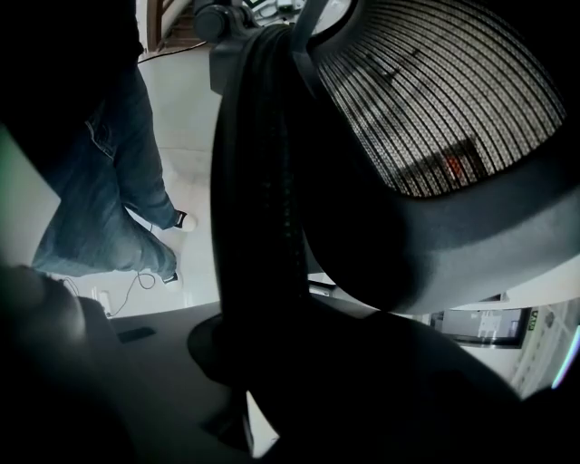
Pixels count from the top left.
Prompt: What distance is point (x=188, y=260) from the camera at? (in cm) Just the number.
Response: 82.8

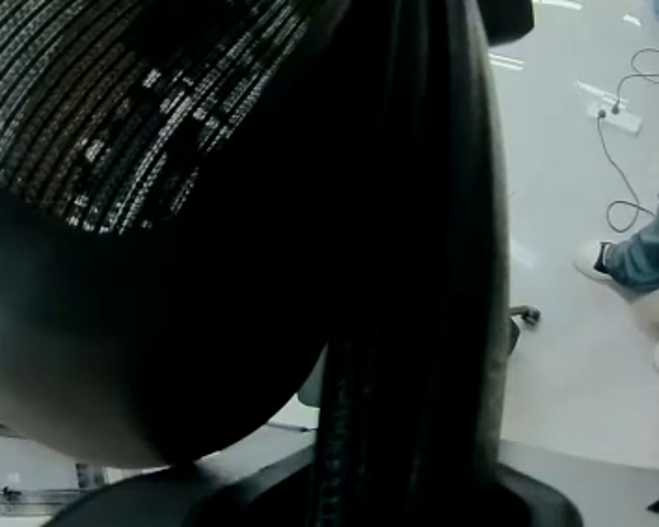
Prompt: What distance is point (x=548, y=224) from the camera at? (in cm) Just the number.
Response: 84.7

